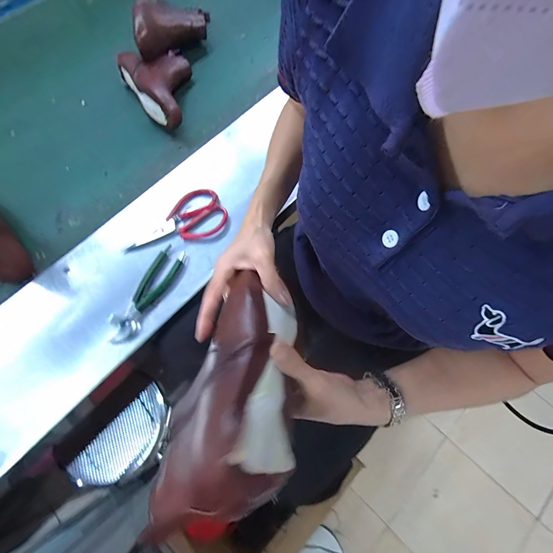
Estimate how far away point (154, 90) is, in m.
0.620
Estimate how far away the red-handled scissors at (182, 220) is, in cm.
54.9
